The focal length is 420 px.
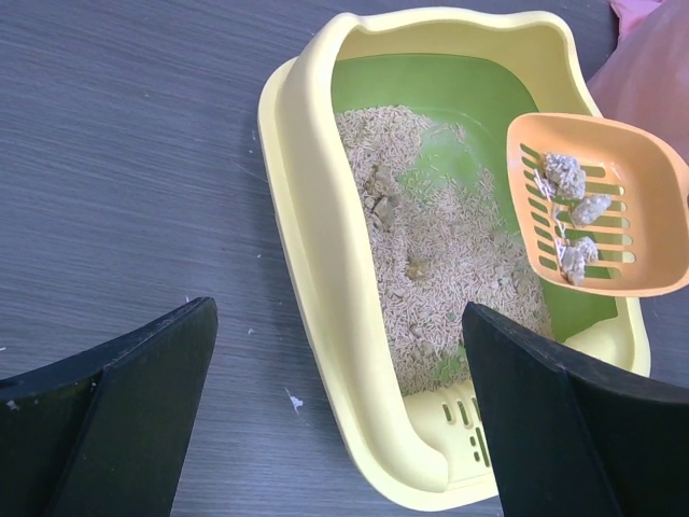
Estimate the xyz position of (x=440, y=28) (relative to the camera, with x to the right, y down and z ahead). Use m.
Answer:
(0.073, -0.176, 0.316)

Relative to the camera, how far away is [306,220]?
283 mm

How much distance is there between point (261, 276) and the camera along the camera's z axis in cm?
36.3

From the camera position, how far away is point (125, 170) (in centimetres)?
35.5

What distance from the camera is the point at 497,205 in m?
0.44

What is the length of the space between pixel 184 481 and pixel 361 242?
22.4 centimetres

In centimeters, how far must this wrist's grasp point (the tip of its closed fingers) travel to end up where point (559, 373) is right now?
8.0

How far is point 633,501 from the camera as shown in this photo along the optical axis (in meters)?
0.07

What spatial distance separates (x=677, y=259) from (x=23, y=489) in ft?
0.94

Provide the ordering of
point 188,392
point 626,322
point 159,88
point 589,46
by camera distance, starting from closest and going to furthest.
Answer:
point 188,392, point 626,322, point 159,88, point 589,46

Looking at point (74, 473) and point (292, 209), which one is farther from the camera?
point (292, 209)

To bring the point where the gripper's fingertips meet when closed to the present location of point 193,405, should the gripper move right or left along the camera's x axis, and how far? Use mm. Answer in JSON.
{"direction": "left", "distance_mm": 43}

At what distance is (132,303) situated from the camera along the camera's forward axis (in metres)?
0.33

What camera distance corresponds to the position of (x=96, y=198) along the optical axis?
1.124 ft

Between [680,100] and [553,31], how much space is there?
0.12m

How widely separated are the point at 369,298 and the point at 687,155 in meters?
0.31

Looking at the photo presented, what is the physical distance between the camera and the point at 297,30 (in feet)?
1.46

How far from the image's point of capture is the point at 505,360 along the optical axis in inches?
4.31

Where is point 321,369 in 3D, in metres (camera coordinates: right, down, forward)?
(-0.015, 0.072, 0.276)

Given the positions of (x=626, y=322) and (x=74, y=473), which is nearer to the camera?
(x=74, y=473)

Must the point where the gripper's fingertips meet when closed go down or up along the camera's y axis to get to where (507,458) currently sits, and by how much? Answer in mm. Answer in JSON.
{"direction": "down", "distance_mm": 34}

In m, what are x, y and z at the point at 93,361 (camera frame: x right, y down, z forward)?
(-0.052, 0.021, 0.086)

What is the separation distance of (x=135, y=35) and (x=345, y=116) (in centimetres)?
21.1

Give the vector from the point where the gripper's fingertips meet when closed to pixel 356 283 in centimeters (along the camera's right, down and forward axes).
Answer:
(0.9, -0.3, 9.9)

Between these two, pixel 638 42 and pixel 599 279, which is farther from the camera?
pixel 638 42

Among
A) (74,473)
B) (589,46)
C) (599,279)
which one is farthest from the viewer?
(589,46)

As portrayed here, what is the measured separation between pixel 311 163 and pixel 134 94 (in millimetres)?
220
